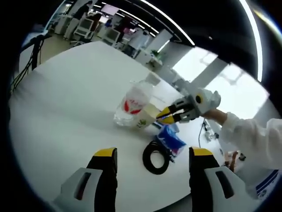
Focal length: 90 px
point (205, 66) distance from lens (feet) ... 9.3
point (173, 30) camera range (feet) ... 12.3
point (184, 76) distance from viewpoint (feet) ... 11.5
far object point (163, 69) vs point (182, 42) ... point (182, 42)
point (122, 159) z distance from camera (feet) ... 0.7
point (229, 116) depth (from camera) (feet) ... 0.9
